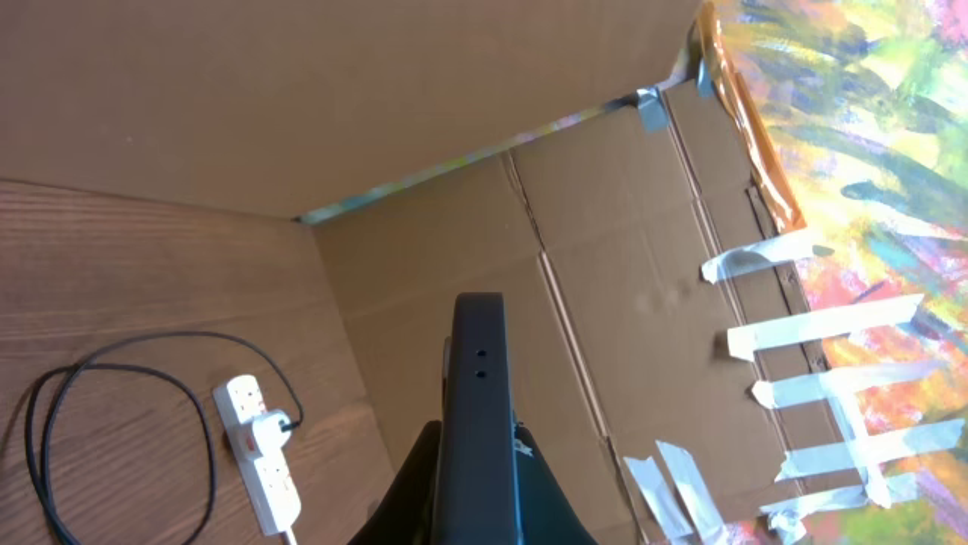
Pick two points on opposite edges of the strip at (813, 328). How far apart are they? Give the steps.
Actual size ≈ 33.3 cm
Endpoints: (730, 347), (917, 305)
Size in the image = √((917 − 730)² + (347 − 305)²) = 192 px
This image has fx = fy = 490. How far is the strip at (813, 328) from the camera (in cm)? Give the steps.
Distance = focal length × actual size ÷ size in the image = 490 × 33.3 ÷ 192 = 85.0 cm
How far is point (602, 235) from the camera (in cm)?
94.2
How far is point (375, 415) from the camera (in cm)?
101.6
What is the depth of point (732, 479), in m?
0.924
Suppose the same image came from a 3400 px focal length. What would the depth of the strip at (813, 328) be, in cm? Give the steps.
Distance = focal length × actual size ÷ size in the image = 3400 × 33.3 ÷ 192 = 589.7 cm
